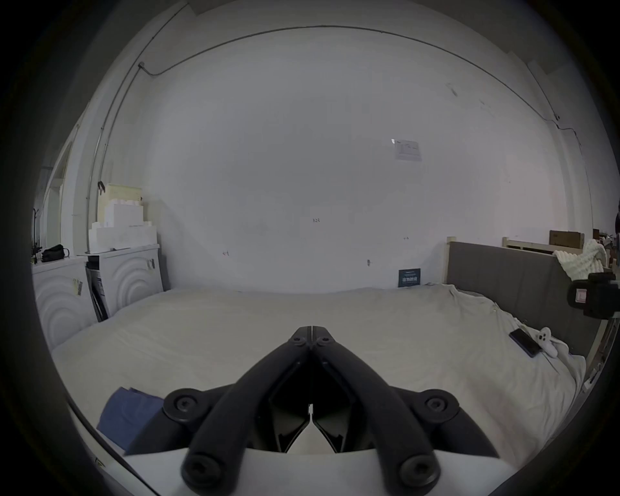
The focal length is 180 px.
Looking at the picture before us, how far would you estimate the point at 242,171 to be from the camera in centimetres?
114.1

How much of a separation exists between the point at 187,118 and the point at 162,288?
1.492 metres

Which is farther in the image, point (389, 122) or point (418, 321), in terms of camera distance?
point (389, 122)

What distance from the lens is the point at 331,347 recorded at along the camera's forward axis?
3.28 inches

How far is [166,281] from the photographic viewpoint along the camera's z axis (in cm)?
126.6

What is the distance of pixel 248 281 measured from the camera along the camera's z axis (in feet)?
3.973

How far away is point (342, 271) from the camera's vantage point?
1.168 metres

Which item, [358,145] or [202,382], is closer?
[202,382]

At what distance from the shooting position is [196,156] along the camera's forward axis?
1.147 metres

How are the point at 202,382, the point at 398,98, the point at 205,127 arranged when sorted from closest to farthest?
the point at 202,382
the point at 398,98
the point at 205,127

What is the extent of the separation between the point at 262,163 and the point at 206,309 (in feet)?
3.165

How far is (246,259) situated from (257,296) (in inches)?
11.07

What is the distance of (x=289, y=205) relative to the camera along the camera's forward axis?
3.765ft

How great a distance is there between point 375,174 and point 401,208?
0.922 ft

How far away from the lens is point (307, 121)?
1.076 meters

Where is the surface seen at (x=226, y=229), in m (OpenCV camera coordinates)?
(-0.587, -0.137, 1.188)

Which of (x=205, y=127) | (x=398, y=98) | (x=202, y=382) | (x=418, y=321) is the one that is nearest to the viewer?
(x=202, y=382)

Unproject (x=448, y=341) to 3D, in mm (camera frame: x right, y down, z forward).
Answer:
(478, 323, 465)

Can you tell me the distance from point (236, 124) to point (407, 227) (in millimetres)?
1451

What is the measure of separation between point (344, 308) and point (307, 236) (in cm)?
51.6

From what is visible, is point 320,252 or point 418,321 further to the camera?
point 320,252

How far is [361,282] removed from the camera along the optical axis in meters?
1.167

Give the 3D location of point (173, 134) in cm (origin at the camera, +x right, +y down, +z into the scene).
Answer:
(-125.0, -103.7, 113.6)
